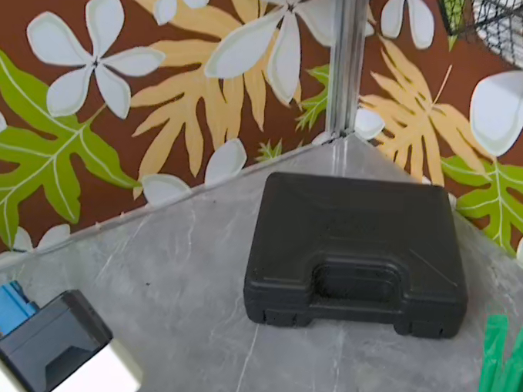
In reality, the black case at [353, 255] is 23 centimeters wide.
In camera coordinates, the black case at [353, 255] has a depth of 56 centimeters.
